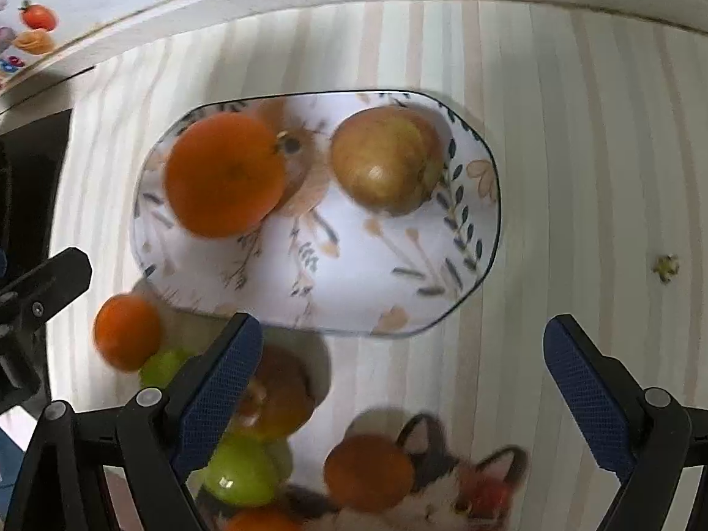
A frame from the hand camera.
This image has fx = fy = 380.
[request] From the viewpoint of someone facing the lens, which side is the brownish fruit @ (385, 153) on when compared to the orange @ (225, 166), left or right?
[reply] left
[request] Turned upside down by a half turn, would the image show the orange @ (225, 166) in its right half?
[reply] yes
